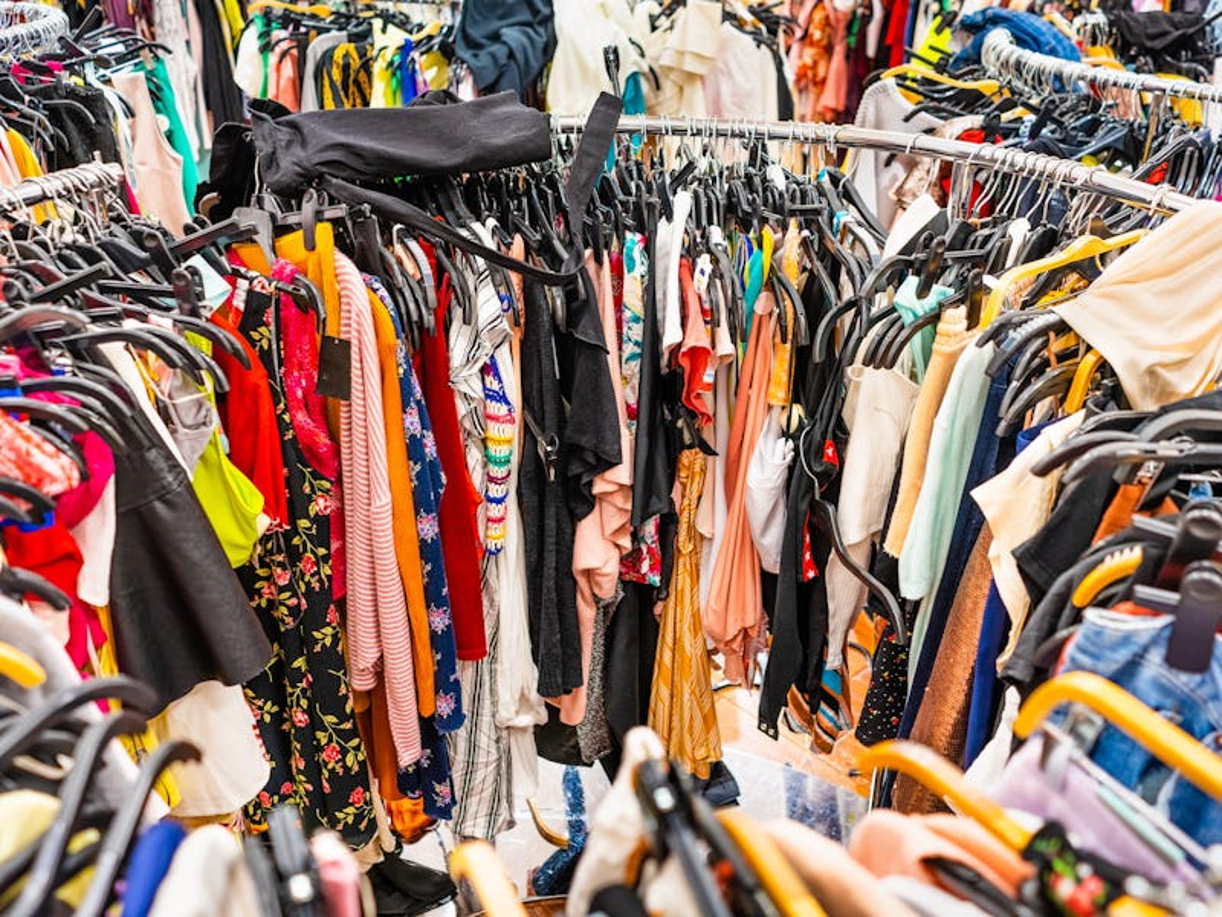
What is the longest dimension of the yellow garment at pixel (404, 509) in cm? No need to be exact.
76

